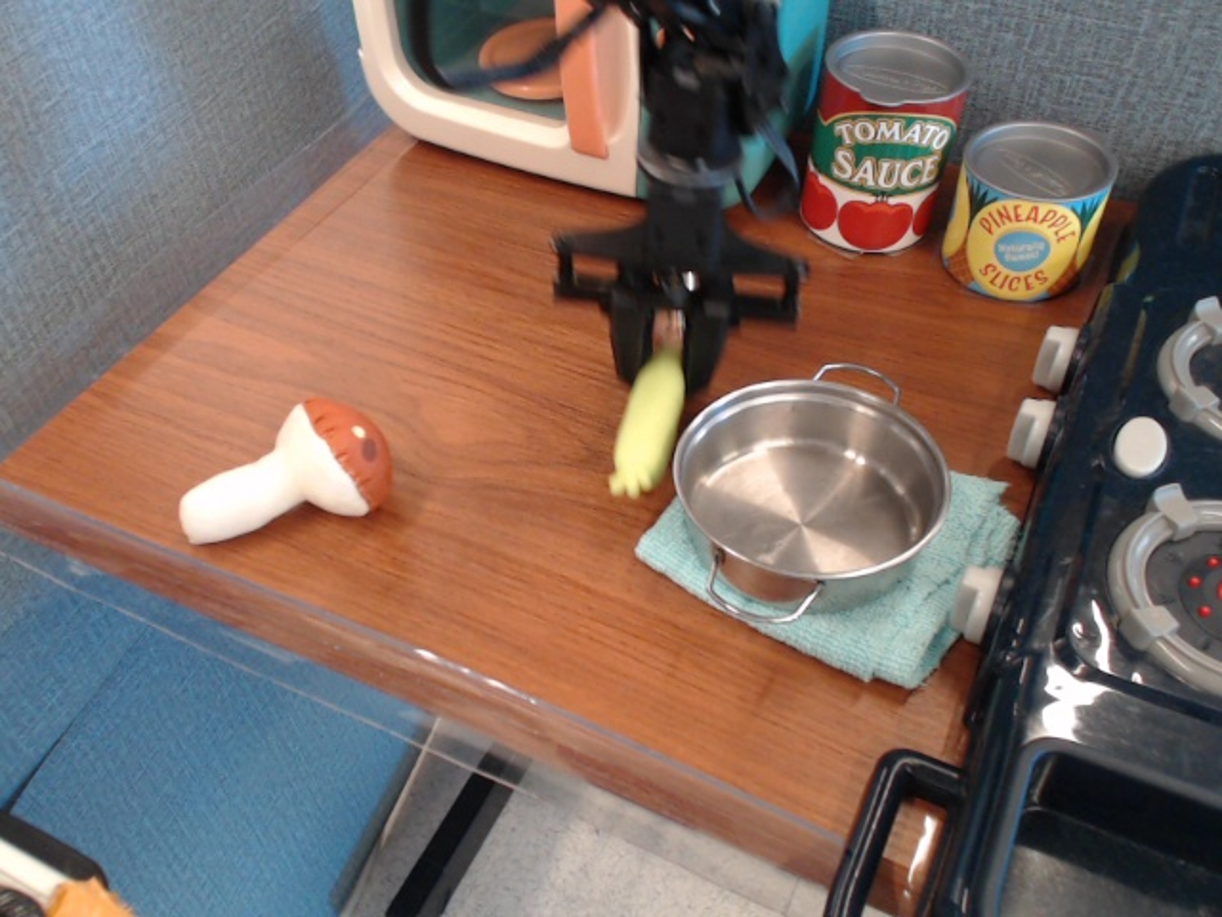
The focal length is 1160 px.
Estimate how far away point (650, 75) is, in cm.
41.4
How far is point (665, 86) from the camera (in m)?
0.400
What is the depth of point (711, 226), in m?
0.435
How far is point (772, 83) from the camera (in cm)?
40.7
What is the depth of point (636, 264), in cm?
45.2
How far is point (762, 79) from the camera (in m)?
0.398
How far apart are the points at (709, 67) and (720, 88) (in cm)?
1.3
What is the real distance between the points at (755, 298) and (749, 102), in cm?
9.4
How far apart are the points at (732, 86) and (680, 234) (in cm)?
6.2
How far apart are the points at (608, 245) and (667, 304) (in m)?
0.035
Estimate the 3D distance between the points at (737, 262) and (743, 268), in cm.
0.4
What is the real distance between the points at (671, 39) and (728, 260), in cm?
8.6
